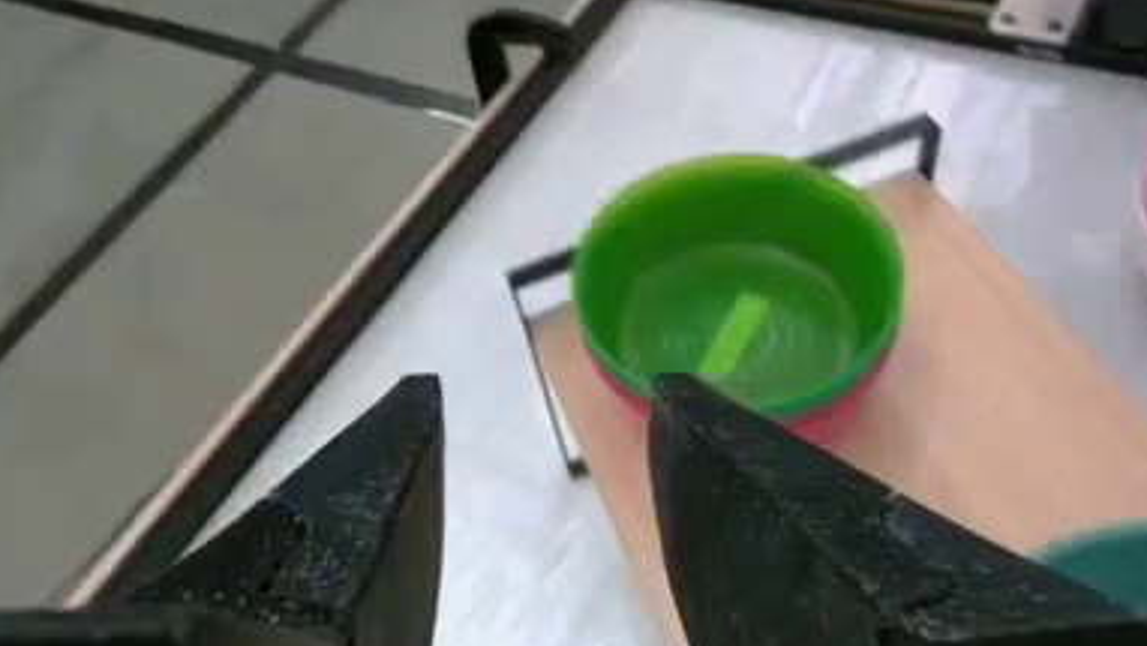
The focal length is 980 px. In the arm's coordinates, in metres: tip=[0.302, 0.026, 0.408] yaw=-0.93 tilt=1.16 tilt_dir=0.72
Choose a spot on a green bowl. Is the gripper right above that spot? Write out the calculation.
Green bowl: pixel (734, 286)
Spot straight below the gripper: below the image
Offset right in the image ~ 0.065 m
Offset up in the image ~ 0.214 m
Image right, in the arm's axes = (cos(yaw), sin(yaw)) = (cos(-0.93), sin(-0.93)) = (0.598, -0.802)
Image up, in the arm's axes = (-sin(yaw), cos(yaw)) = (0.802, 0.598)
Move = offset right * image right + offset up * image up = 0.065 * (0.598, -0.802) + 0.214 * (0.802, 0.598) = (0.210, 0.076) m
New position = tip + move = (0.302, 0.026) + (0.210, 0.076) = (0.512, 0.102) m
Length of the move = sqrt(0.210**2 + 0.076**2) = 0.223 m
Lined up (within 0.02 m)? 0.223 >= 0.02, so no
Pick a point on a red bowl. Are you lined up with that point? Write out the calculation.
Red bowl: pixel (833, 416)
Spot straight below the gripper: below the image
Offset right in the image ~ 0.084 m
Offset up in the image ~ 0.141 m
Image right, in the arm's axes = (cos(yaw), sin(yaw)) = (cos(-0.93), sin(-0.93)) = (0.598, -0.802)
Image up, in the arm's axes = (-sin(yaw), cos(yaw)) = (0.802, 0.598)
Move = offset right * image right + offset up * image up = 0.084 * (0.598, -0.802) + 0.141 * (0.802, 0.598) = (0.163, 0.017) m
New position = tip + move = (0.302, 0.026) + (0.163, 0.017) = (0.465, 0.043) m
Length of the move = sqrt(0.163**2 + 0.017**2) = 0.164 m
Lined up (within 0.02 m)? 0.164 >= 0.02, so no
